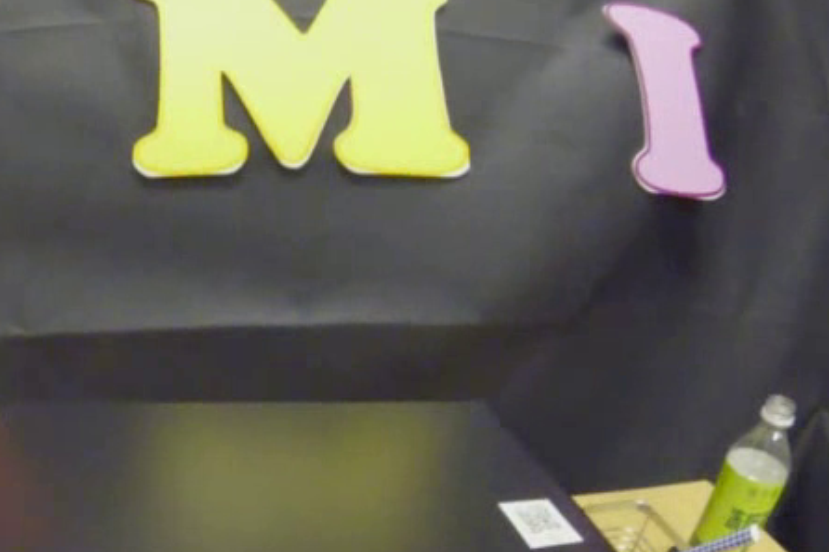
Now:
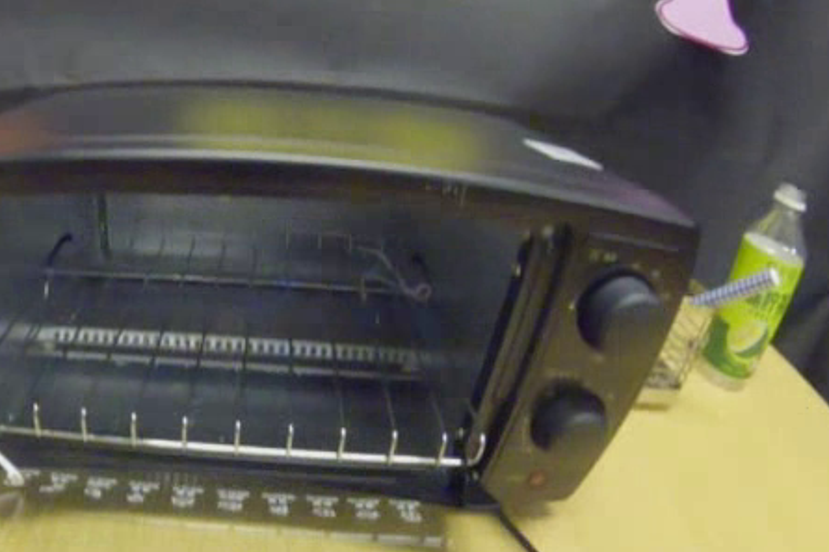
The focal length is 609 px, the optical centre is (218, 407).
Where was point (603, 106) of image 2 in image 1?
[578, 302]
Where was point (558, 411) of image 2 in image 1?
out of view
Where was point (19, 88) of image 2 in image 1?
out of view
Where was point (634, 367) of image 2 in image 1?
out of view
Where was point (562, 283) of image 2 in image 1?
out of view
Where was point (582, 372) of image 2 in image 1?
out of view
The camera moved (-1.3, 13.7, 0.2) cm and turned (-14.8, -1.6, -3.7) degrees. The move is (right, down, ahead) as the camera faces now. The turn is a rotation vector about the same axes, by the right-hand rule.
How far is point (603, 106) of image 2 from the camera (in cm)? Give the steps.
Match in image 1: (578, 302)
Lens distortion: too large to triangulate
Estimated depth ~ 49.9 cm
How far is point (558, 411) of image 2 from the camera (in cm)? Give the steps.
Match in image 1: out of view, so can't triangulate
Estimated depth ~ 23.1 cm
